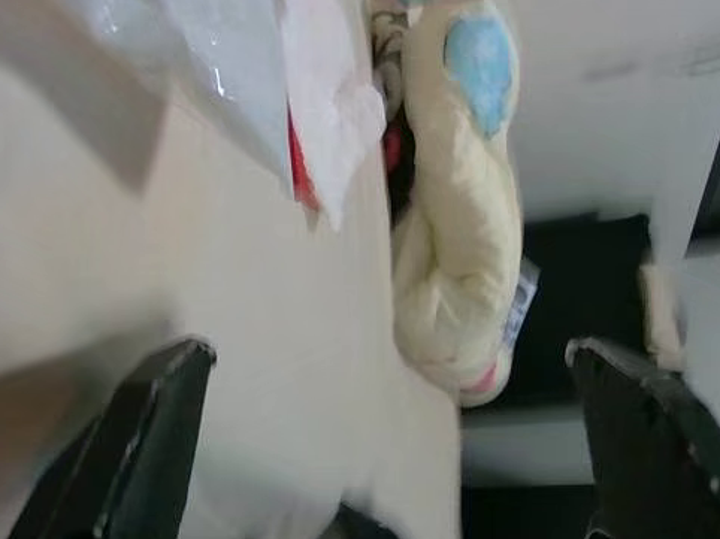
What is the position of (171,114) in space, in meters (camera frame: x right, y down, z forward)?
(-0.039, -0.032, 0.125)

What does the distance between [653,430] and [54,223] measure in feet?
0.323

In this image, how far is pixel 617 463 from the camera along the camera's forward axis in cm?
9.4

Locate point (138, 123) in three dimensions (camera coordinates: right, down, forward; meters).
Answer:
(-0.043, -0.028, 0.116)

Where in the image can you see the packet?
(206, 27)

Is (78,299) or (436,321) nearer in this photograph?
(78,299)

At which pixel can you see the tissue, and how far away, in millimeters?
[327,103], 283 millimeters

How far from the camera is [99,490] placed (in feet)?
0.226

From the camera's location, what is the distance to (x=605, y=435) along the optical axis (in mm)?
100

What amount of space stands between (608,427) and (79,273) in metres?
0.094

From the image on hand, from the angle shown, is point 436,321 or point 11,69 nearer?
point 11,69

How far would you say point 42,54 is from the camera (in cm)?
9.3

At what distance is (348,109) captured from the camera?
12.92 inches

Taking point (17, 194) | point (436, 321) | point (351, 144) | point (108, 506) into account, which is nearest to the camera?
point (108, 506)

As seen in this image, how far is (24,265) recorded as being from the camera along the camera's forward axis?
0.094 meters

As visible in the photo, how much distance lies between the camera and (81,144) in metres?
0.104

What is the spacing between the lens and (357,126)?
13.46 inches

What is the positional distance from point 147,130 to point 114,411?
0.061m
